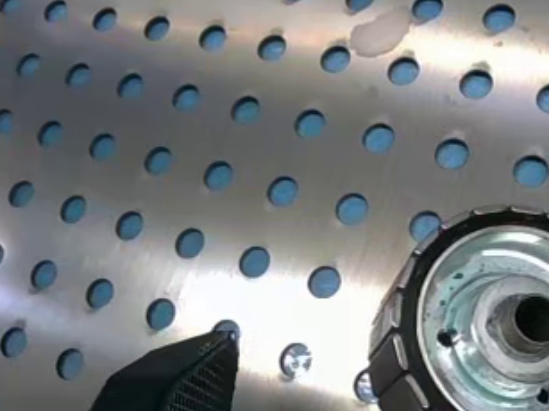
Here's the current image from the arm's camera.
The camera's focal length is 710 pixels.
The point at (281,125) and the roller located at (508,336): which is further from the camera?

point at (281,125)

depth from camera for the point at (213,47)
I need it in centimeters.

16.8

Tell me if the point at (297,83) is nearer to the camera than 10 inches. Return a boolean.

True

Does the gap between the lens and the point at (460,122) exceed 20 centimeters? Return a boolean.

False

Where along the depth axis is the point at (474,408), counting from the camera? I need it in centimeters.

9.1

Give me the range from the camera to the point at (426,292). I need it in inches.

3.9

